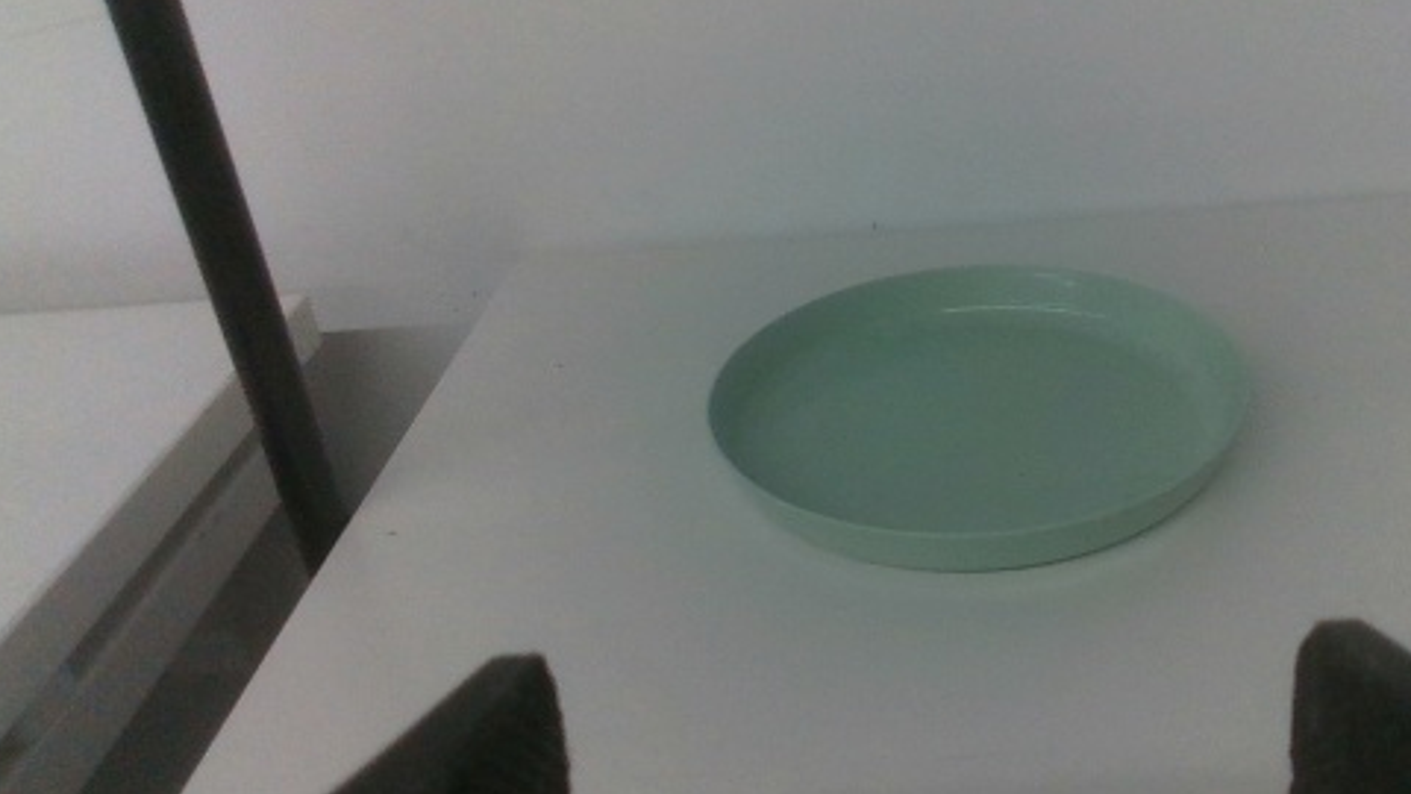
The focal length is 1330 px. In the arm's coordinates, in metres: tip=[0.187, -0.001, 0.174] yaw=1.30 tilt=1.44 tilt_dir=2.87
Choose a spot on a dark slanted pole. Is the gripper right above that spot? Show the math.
Dark slanted pole: pixel (204, 207)
Spot straight below the gripper: below the image
Gap right in the image ≈ -0.210 m
Gap up in the image ≈ 0.287 m
Image right, in the arm's axes = (cos(yaw), sin(yaw)) = (cos(1.30), sin(1.30)) = (0.267, 0.964)
Image up, in the arm's axes = (-sin(yaw), cos(yaw)) = (-0.964, 0.267)
Move = gap right × image right + gap up × image up = -0.210 × (0.267, 0.964) + 0.287 × (-0.964, 0.267) = (-0.333, -0.126) m
Goal = tip + move = (0.187, -0.001) + (-0.333, -0.126) = (-0.146, -0.127) m
Length of the move = √((-0.333)² + (-0.126)²) = 0.356 m
Lined up (within 0.02 m)? 0.356 ≥ 0.02, so no
